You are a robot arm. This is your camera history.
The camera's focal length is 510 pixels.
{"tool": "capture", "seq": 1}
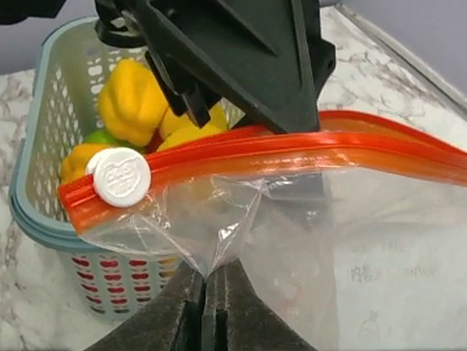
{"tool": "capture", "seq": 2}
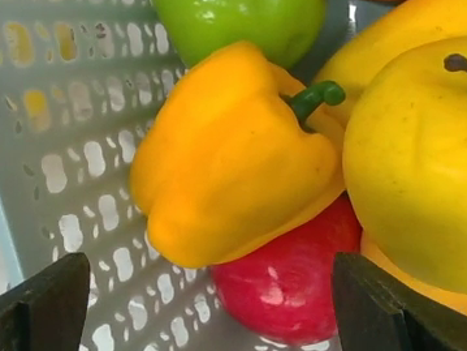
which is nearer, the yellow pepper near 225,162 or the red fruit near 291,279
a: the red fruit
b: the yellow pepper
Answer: b
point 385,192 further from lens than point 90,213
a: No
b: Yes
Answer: a
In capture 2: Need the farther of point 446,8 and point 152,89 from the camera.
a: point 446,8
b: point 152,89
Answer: b
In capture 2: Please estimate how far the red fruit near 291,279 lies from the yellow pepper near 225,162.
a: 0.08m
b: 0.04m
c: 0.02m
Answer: a
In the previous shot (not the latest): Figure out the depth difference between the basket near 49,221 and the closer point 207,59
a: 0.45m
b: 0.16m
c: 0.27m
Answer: b
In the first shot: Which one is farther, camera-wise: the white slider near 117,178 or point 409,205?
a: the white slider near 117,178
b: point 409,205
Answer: b
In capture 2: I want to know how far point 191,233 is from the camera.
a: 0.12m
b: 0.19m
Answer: b
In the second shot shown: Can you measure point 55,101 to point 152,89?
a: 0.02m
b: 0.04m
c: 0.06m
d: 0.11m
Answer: c
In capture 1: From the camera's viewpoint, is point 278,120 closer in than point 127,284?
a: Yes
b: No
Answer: a
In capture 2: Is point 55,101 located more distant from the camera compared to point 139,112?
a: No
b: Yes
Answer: a
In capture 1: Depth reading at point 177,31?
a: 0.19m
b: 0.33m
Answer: a
